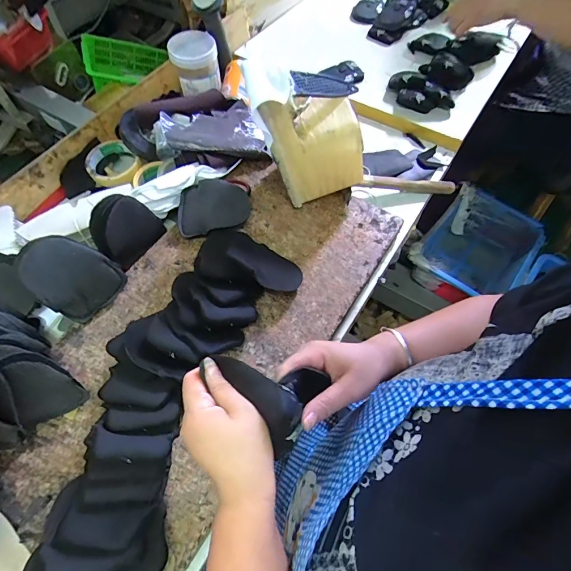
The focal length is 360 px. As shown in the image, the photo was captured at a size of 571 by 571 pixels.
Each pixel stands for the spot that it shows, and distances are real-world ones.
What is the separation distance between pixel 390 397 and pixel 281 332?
0.193 metres

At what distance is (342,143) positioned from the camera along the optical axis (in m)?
0.470

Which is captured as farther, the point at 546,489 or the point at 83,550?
the point at 83,550

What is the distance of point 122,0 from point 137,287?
2474 mm

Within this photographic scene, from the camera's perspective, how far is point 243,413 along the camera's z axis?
29.0 cm

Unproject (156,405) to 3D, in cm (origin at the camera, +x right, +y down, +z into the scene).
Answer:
(-13.8, 12.8, 38.2)

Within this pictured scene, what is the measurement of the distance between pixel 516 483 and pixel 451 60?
2.519 ft

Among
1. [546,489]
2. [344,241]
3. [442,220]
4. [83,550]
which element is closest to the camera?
[546,489]

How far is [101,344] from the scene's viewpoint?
1.524 ft

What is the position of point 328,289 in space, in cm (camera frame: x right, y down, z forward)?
(6.0, 0.5, 50.1)

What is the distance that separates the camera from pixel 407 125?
68.7 centimetres

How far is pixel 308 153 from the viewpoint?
1.559ft

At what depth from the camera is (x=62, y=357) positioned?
18.01 inches

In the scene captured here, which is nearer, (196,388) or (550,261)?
(196,388)

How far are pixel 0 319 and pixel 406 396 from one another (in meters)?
0.434

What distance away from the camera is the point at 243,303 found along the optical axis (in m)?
0.453

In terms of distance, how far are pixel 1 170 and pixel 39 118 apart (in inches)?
14.52

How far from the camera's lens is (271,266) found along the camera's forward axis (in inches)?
19.52

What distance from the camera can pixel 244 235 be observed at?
53.5cm

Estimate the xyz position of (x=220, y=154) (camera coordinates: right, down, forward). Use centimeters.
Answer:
(-10.7, -21.3, 58.7)

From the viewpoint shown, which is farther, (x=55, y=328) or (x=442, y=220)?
(x=442, y=220)

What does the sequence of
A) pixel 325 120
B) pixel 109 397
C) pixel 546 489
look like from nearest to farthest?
pixel 546 489, pixel 109 397, pixel 325 120

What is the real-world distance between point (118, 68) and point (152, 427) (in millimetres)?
2198
